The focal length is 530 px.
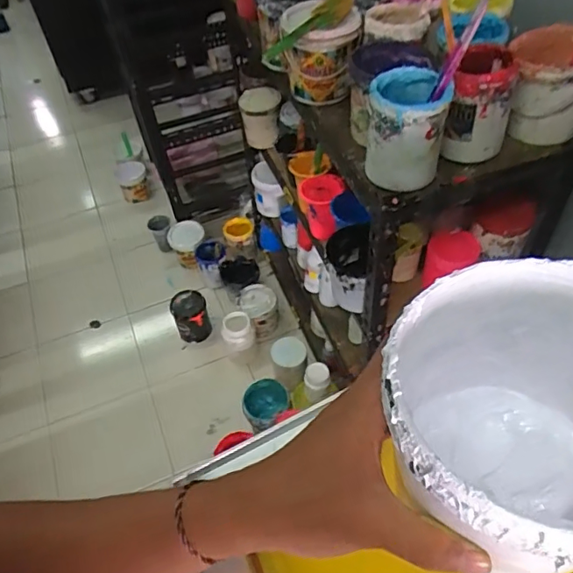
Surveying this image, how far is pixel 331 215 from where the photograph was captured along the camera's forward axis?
3.307 ft

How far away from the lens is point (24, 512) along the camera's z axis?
13.06 inches

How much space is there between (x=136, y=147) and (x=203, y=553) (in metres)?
2.066

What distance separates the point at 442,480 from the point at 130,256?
5.886 feet

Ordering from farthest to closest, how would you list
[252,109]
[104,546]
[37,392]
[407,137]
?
1. [37,392]
2. [252,109]
3. [407,137]
4. [104,546]

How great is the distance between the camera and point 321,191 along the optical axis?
3.391 ft

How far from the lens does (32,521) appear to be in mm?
324

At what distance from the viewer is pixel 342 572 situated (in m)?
0.358

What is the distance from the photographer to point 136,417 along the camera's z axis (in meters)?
1.520

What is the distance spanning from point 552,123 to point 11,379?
5.224ft

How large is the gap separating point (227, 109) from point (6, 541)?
2.019 m

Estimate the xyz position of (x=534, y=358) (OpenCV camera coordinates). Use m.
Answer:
(0.140, 0.041, 0.298)

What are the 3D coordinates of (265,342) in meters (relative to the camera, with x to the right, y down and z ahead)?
(-0.064, 0.174, 1.649)

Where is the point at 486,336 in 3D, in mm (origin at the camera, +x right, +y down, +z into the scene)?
(111, 28, 292)

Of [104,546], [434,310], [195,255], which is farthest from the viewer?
[195,255]

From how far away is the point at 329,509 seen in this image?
0.255m

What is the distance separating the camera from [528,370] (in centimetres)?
30.5

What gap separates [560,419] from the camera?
0.308 m

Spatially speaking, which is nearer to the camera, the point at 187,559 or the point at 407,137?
the point at 187,559

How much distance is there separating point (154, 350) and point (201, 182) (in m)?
0.768

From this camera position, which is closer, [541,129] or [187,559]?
[187,559]

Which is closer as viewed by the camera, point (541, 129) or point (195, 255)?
point (541, 129)

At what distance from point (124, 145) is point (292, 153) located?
1.212m
